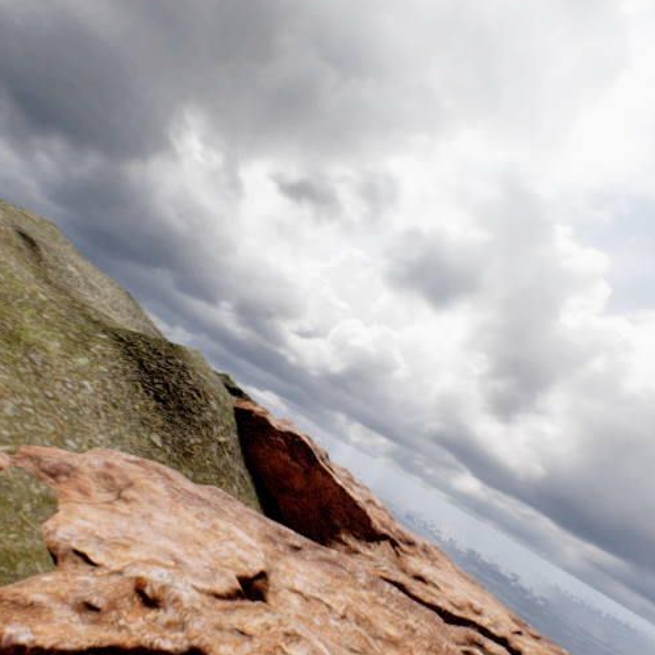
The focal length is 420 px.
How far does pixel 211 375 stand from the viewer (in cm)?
5497

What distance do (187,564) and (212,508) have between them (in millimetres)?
8764

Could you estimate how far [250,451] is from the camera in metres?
50.7

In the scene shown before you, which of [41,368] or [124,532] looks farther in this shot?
[41,368]

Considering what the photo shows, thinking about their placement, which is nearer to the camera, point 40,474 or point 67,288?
point 40,474

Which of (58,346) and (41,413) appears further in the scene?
(58,346)

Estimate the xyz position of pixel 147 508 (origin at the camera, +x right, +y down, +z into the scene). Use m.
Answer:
(-11.68, 11.82, 26.65)

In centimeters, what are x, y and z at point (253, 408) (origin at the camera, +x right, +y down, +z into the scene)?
(-1006, 1106, 5589)

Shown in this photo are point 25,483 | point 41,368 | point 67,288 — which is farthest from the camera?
point 67,288

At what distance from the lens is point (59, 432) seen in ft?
91.4

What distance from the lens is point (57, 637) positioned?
14354 mm

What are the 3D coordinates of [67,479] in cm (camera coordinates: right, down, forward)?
(-1532, 903, 2415)

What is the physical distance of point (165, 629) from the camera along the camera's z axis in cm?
1670

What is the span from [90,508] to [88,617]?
8522mm

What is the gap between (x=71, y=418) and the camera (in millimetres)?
30410

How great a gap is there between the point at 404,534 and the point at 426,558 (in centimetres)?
511

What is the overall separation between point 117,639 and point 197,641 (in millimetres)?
3132

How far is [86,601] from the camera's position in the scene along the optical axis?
16.5 meters

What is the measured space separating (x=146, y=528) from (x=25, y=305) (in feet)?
89.0

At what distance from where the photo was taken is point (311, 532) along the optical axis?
47.1 metres

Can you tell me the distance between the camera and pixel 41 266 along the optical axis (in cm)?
5774

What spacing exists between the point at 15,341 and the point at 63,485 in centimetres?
1489

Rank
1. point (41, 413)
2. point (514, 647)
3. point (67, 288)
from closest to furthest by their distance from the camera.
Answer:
point (41, 413)
point (514, 647)
point (67, 288)
